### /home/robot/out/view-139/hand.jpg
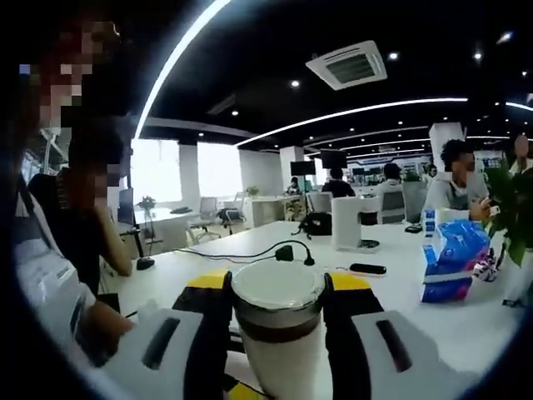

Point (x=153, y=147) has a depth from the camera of 3.77 m.
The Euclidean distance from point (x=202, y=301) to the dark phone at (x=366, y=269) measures 0.52 m.
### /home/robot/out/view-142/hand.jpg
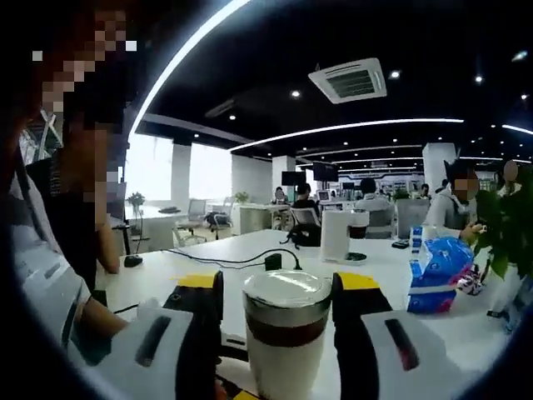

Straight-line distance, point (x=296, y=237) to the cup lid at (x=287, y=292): 0.89 m.
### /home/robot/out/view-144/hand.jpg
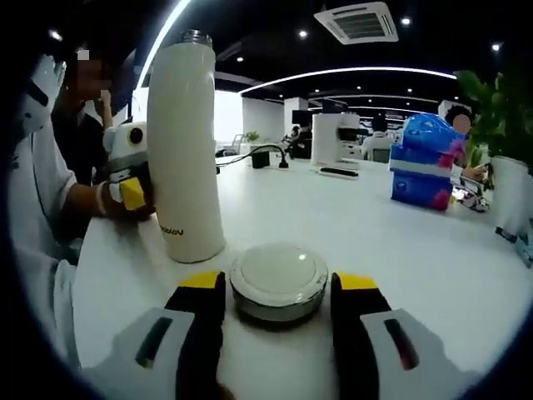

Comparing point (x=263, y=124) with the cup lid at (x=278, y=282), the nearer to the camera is the cup lid at (x=278, y=282).
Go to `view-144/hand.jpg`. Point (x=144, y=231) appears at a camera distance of 0.19 m.
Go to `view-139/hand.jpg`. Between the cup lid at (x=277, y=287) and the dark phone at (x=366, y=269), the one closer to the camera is the cup lid.
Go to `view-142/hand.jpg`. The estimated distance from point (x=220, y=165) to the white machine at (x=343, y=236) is 5.65 m.
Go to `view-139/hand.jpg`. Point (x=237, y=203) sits 3.34 m from the camera.
